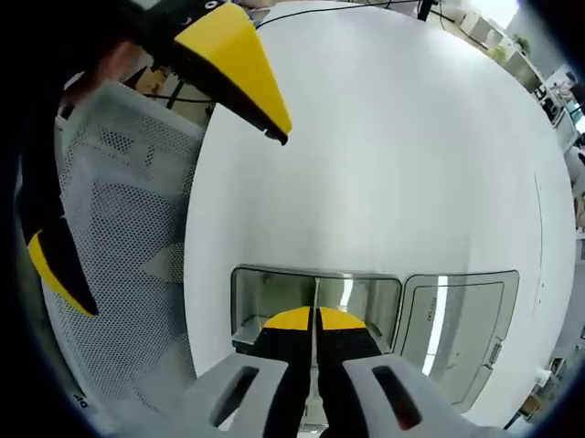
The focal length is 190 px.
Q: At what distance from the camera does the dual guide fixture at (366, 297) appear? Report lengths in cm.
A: 15.7 cm
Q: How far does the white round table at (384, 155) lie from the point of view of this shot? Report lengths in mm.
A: 175 mm
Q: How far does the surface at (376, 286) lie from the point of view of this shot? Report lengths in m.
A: 0.156 m
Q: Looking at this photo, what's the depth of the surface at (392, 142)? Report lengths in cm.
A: 17.6 cm
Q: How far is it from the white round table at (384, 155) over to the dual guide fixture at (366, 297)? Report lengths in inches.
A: 5.4 in
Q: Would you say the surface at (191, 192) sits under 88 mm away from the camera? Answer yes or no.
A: no
